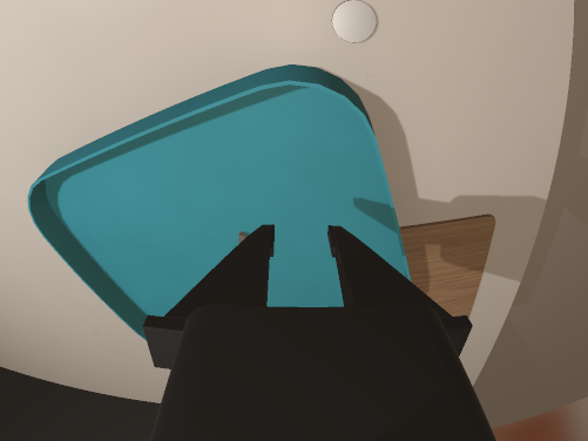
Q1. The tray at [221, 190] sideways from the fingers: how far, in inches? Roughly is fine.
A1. Left by 2 inches

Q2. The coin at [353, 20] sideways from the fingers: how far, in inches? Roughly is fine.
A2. Right by 1 inch

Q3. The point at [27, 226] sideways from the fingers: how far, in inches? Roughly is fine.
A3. Left by 10 inches

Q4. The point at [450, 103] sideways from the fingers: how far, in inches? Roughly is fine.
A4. Right by 4 inches

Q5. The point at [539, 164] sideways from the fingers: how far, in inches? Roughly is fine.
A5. Right by 7 inches

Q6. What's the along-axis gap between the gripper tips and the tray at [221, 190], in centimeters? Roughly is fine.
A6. 7 centimeters

